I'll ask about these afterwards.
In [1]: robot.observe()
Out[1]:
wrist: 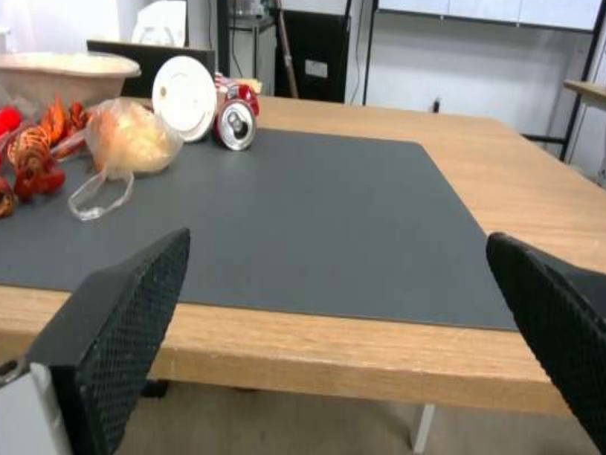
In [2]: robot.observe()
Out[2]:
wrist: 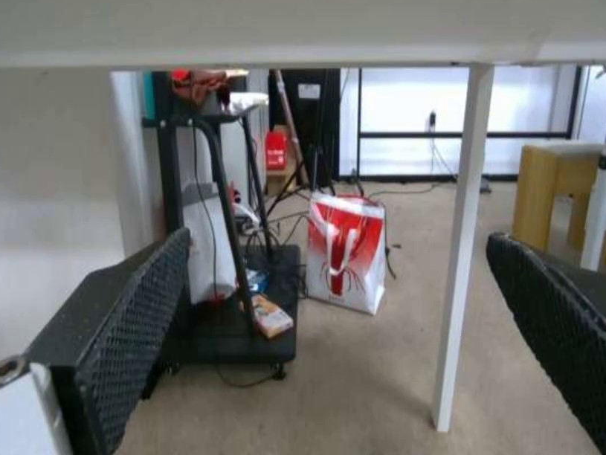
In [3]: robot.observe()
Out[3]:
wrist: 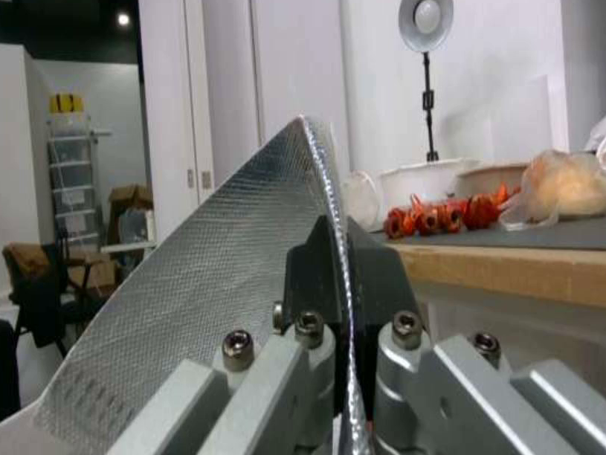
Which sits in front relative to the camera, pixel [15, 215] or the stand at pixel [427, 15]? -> the stand at pixel [427, 15]
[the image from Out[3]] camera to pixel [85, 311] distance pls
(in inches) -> 94.3 inches
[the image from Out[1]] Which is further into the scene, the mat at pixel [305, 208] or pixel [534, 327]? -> the mat at pixel [305, 208]
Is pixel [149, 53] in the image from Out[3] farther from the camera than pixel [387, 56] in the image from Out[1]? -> no
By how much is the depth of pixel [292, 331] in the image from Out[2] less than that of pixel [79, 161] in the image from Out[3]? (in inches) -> 87.6 inches
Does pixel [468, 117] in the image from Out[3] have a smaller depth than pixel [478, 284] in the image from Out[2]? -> yes
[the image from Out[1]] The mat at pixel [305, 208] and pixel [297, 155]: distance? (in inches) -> 5.8 inches
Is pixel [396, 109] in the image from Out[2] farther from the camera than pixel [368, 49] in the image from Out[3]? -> yes
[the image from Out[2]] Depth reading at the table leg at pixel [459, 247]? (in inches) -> 30.3 inches
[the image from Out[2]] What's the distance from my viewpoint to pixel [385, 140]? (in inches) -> 115.1 inches
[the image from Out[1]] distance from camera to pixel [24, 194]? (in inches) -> 13.4 inches
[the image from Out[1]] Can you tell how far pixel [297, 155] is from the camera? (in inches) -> 20.1 inches
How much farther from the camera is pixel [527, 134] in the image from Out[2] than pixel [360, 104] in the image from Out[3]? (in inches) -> 46.1 inches
